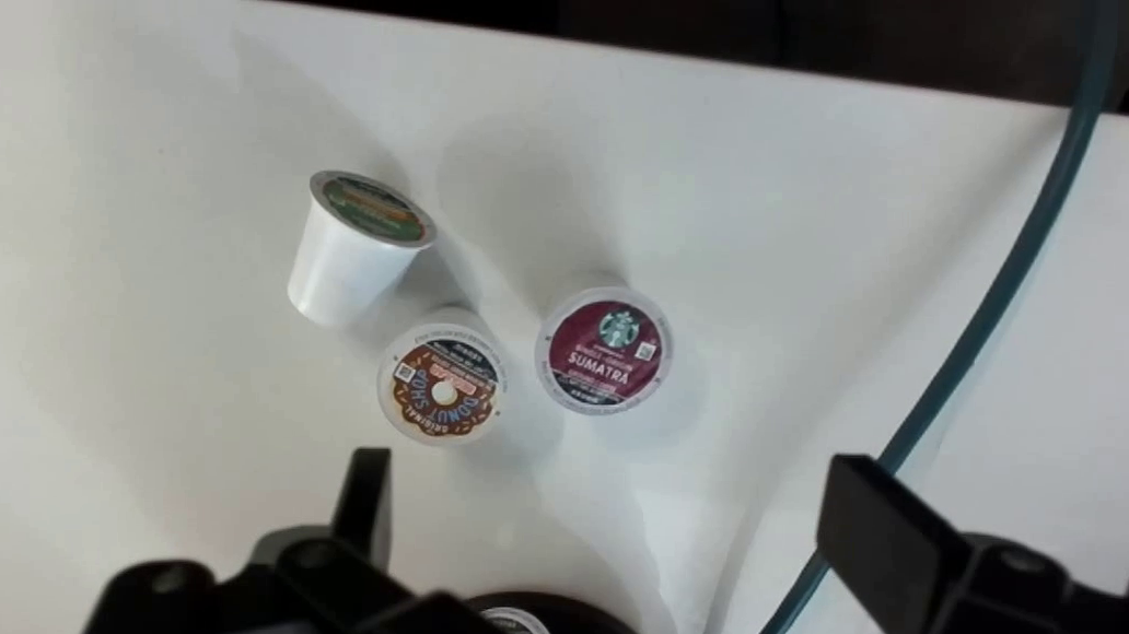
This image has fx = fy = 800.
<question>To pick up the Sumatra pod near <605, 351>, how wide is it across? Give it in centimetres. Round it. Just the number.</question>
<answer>5</answer>
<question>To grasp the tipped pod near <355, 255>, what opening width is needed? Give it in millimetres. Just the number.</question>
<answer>41</answer>
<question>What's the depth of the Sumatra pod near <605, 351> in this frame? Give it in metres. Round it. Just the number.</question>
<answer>0.29</answer>
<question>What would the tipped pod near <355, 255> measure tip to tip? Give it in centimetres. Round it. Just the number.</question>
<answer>6</answer>
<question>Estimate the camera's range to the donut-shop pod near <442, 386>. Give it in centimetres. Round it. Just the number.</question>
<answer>30</answer>
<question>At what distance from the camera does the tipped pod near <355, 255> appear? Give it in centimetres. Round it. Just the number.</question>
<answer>28</answer>
